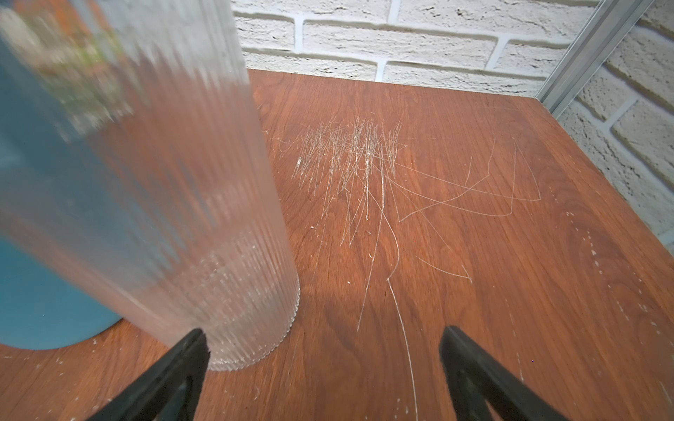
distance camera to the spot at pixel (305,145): 283 millimetres
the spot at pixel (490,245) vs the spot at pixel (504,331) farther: the spot at pixel (490,245)
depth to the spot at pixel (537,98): 402 millimetres
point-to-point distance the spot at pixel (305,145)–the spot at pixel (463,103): 256 millimetres
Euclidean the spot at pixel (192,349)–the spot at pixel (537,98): 563 millimetres
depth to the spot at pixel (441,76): 402 millimetres
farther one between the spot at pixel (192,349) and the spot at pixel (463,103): the spot at pixel (463,103)
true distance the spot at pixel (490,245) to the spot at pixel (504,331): 69 millimetres
